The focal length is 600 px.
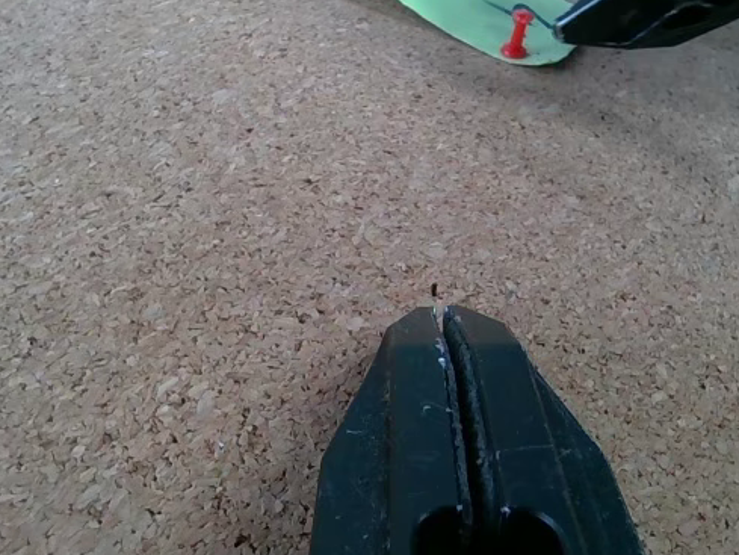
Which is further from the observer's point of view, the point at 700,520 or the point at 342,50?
the point at 342,50

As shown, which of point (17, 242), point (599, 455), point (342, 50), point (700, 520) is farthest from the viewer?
point (342, 50)

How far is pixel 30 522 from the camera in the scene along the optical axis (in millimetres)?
83

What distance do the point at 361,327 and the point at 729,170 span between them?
10.7 cm

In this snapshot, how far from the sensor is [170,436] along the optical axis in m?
0.09

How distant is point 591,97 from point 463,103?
0.124ft

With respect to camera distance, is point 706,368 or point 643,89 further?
point 643,89

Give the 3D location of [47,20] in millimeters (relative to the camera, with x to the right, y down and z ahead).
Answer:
(-85, -68, 159)

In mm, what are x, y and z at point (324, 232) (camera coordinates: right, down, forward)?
(-9, -9, 121)

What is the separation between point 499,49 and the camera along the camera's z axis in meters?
0.17

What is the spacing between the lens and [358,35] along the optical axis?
6.68 inches

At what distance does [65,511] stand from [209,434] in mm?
22

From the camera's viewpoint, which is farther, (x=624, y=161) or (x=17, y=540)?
(x=624, y=161)

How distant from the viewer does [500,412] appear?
0.07 metres

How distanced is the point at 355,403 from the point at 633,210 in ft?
0.29

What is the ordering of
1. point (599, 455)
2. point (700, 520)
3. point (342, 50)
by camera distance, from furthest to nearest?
point (342, 50) > point (700, 520) > point (599, 455)

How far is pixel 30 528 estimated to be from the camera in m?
0.08

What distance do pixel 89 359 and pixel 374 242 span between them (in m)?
0.06

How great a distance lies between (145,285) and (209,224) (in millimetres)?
18

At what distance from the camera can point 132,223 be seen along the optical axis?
118 mm

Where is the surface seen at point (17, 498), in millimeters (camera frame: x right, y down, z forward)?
(-50, 31, 84)

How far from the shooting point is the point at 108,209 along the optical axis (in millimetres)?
119

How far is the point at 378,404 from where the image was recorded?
0.08m
